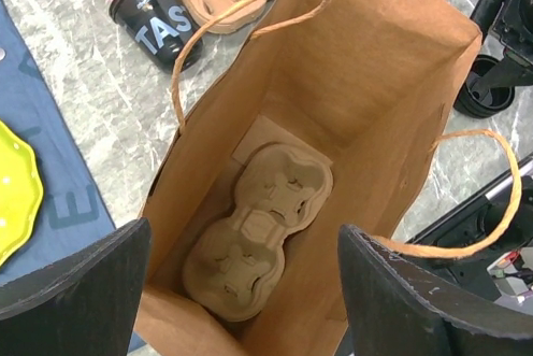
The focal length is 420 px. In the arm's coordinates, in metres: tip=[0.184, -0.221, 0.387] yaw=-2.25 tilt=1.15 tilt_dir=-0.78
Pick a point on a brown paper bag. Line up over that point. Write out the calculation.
Brown paper bag: pixel (355, 84)
Going straight down, the gripper lands at: (183, 272)
Gap right in the image ~ 0.137 m
Gap up in the image ~ 0.167 m
Image right, in the arm's axes = (cos(yaw), sin(yaw)) = (cos(-2.25), sin(-2.25)) = (-0.628, -0.778)
Image up, in the arm's axes = (-sin(yaw), cos(yaw)) = (0.778, -0.628)
Move = gap right * image right + gap up * image up = 0.137 * (-0.628, -0.778) + 0.167 * (0.778, -0.628) = (0.044, -0.211) m
Goal = tip + move = (0.184, -0.221) + (0.044, -0.211) = (0.228, -0.432) m
Distance to move = sqrt(0.044**2 + (-0.211)**2) = 0.216 m
Lined up before moving (within 0.02 m)? 0.216 >= 0.02, so no
